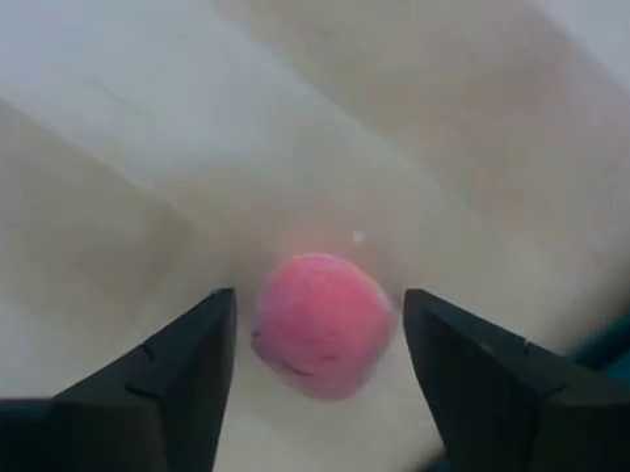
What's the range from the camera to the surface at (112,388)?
~5.7 cm
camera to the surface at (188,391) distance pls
~6.5 cm
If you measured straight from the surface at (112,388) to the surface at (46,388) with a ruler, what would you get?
~7.6 cm
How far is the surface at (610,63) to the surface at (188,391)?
~11.9 cm
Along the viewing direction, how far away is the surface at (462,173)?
~10.9 cm
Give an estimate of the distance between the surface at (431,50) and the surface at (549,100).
~3.2 cm
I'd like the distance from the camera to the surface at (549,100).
~10.6 cm
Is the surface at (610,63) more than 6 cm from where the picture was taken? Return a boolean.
true
